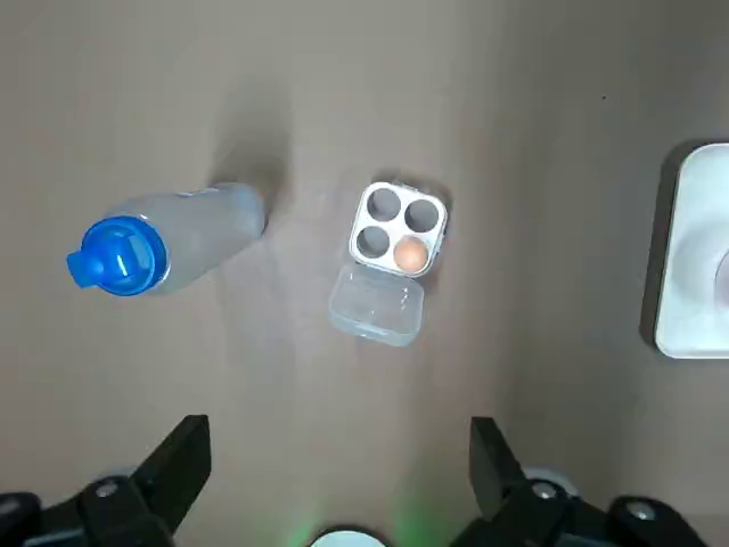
- Please estimate the fingertips' distance from the brown egg. Answer in cm.
- Around 37.3 centimeters, I'd say.
- Align with the egg carton at (395, 211): left or right?
- I'd say right.
- Is the gripper lined up with the egg box at (376, 301) to within 5.1 centimeters?
- Yep.
- Advance the TCP 40 centimeters along its approach direction: would it remain short of the bottle?
- Nope.
